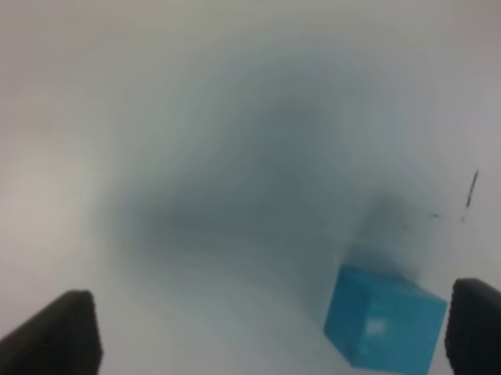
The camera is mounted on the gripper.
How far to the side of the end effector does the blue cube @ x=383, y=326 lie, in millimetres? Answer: 56 millimetres right.
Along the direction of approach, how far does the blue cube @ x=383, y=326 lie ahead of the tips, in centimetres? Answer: 7.5 centimetres.
